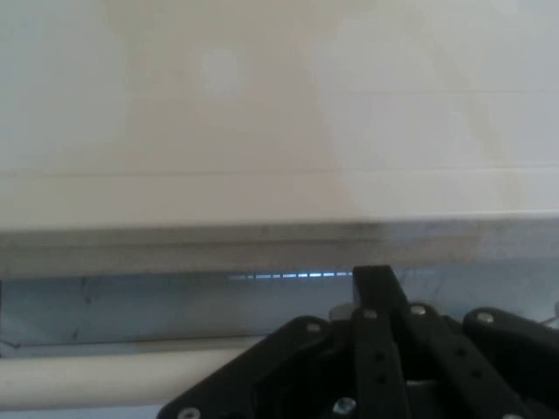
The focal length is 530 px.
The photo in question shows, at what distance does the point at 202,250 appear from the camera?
19.5cm

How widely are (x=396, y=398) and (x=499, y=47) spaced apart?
0.17m

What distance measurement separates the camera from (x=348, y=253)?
0.665ft

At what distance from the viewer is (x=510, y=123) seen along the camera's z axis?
204mm

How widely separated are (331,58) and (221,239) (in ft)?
0.28

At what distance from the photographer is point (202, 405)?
0.337ft

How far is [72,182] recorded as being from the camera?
0.18 meters

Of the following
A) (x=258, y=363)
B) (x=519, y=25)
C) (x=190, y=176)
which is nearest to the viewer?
(x=258, y=363)

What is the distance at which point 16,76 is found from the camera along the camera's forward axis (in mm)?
199

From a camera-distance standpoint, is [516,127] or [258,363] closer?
[258,363]

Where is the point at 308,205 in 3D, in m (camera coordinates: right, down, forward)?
(0.010, -0.001, 0.186)

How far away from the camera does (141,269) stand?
203mm

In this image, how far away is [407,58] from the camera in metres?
0.21

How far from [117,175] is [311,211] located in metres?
0.07

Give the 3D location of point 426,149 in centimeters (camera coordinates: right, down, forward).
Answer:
(5.5, -2.2, 19.8)

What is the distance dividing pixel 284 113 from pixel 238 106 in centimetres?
1.7

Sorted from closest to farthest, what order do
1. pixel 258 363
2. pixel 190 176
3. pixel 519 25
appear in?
pixel 258 363 → pixel 190 176 → pixel 519 25

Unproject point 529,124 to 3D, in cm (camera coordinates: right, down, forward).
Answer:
(9.6, -3.2, 20.5)

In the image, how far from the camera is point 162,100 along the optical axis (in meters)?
0.20

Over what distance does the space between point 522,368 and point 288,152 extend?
104mm

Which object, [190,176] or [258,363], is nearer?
[258,363]

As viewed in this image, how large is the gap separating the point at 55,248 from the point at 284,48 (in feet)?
0.38

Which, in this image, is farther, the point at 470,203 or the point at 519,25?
the point at 519,25
